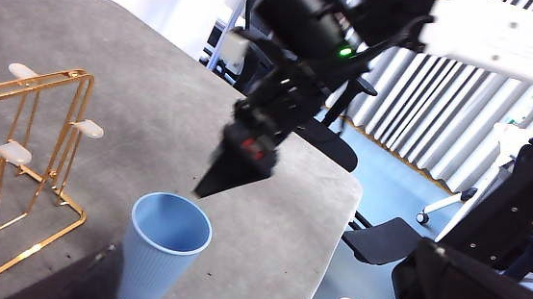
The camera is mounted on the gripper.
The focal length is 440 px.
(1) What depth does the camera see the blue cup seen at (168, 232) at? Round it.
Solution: 48 cm
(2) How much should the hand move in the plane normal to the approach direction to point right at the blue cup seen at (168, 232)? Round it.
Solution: 11 cm to the left, 16 cm down
